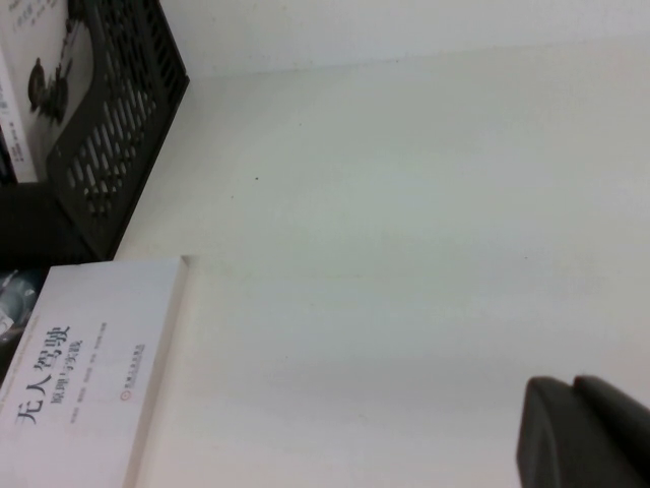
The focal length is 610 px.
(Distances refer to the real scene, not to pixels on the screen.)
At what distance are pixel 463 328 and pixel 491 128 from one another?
20.5cm

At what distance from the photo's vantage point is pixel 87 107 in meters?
0.472

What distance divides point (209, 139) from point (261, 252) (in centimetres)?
16.0

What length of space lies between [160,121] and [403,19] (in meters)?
0.248

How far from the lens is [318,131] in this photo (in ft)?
1.836

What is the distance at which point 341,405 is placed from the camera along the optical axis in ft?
1.248

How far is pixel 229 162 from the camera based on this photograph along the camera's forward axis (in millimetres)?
551

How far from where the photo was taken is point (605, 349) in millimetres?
378

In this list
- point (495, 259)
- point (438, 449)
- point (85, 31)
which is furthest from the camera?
point (85, 31)

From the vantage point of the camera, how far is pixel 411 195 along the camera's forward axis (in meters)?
0.488

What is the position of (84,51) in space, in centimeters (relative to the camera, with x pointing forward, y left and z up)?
(52.1, 19.9, 17.3)

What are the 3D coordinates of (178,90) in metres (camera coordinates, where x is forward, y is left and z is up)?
(0.625, 0.145, 0.168)

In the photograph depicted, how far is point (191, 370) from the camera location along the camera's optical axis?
1.359 feet

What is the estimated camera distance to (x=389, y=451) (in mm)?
357

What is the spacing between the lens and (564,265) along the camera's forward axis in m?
0.422

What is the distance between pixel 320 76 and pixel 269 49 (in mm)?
58

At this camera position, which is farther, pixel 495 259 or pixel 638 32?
pixel 638 32

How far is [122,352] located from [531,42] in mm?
460

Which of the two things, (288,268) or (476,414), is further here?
(288,268)

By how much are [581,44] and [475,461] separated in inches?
16.61

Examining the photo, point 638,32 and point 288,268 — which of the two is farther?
point 638,32

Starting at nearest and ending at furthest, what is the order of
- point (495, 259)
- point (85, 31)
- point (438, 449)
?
point (438, 449)
point (495, 259)
point (85, 31)

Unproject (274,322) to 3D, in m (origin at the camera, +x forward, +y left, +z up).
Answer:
(0.429, 0.033, -0.045)
